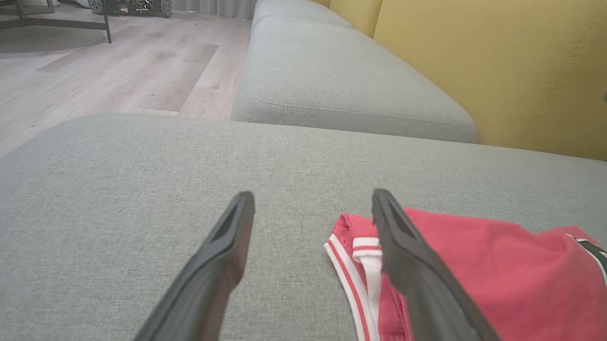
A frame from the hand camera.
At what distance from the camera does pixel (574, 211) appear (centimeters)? 32.2 centimeters
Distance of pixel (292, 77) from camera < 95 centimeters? yes
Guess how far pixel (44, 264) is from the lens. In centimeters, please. 19.7 centimeters
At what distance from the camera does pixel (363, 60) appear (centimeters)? 86.9 centimeters
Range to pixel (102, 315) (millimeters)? 174 millimeters
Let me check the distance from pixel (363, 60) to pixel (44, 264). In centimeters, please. 84.8 centimeters
